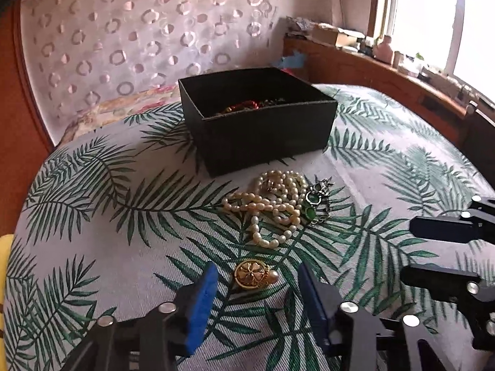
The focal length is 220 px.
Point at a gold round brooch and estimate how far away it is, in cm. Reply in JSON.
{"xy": [252, 275], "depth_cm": 12.4}
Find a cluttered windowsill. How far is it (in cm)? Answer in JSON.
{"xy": [381, 50], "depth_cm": 106.8}
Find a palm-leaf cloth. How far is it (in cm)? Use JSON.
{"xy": [82, 219], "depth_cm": 14.8}
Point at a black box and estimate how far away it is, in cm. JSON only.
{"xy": [258, 138], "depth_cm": 17.0}
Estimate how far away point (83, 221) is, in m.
0.15
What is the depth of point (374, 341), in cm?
5.3
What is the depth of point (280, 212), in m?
0.16
